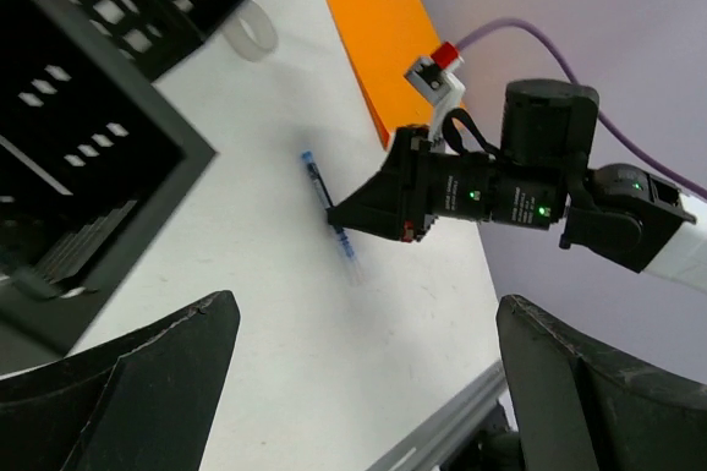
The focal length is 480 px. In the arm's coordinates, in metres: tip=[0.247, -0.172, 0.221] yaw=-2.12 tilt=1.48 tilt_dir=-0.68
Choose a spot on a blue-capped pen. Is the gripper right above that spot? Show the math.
Blue-capped pen: at (308, 159)
Where the gripper would land: (55, 391)
Error right in the picture ≈ 0.147 m
Error up in the picture ≈ 0.254 m
Picture right, in the arm's axes = (cos(yaw), sin(yaw)) = (cos(-2.12), sin(-2.12)) = (-0.522, -0.853)
Picture up, in the arm's axes = (-sin(yaw), cos(yaw)) = (0.853, -0.522)
Move = error right · picture right + error up · picture up = 0.147 · (-0.522, -0.853) + 0.254 · (0.853, -0.522) = (0.140, -0.258) m
New position = tip + move = (0.247, -0.172) + (0.140, -0.258) = (0.387, -0.430) m
Distance to move = √(0.140² + (-0.258)²) = 0.294 m
Lined up (within 0.02 m)? 0.294 ≥ 0.02, so no
